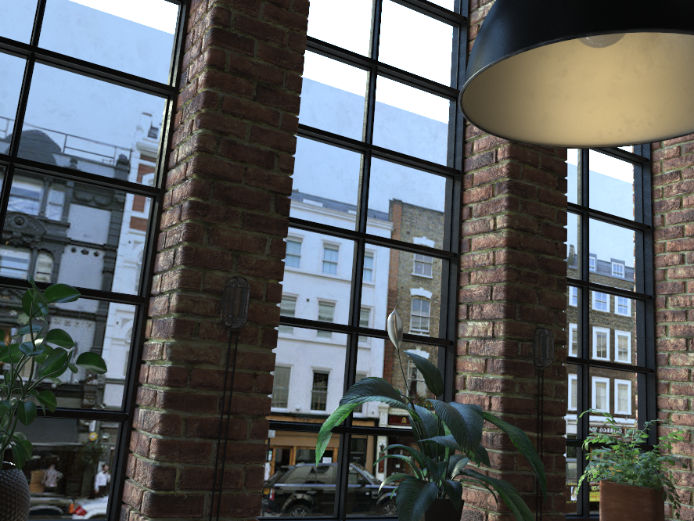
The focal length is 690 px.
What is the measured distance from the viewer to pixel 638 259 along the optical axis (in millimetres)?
3439

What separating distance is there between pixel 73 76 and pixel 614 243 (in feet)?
8.28

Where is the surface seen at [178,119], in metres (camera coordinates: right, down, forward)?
(-0.53, -0.44, 2.11)

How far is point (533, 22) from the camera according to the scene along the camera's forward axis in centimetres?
116

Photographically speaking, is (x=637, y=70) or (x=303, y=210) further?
(x=303, y=210)

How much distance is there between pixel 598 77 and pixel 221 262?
3.48ft

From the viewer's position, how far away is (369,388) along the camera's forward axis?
210 cm

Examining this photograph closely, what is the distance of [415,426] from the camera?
2.34 metres

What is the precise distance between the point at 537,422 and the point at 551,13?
173 cm

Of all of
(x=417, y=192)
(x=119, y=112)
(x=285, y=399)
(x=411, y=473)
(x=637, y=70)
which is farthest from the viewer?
(x=417, y=192)

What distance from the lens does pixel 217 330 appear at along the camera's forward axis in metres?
1.89

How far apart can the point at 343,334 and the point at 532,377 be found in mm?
695

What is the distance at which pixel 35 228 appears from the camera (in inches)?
75.6

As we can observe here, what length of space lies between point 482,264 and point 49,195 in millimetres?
1552

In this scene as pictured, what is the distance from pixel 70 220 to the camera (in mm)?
1978

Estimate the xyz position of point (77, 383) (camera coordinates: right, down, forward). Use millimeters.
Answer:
(-773, 354, 1945)

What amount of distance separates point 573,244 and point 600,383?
0.63 meters

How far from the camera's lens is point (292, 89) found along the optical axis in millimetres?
2112

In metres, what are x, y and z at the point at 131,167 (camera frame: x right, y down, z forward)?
(-0.67, -0.29, 2.09)

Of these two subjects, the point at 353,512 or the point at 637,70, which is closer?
the point at 637,70

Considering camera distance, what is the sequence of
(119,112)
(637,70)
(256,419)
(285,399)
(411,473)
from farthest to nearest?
(411,473), (285,399), (119,112), (256,419), (637,70)

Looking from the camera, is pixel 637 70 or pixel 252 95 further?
pixel 252 95

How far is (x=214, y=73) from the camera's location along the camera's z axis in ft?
6.45
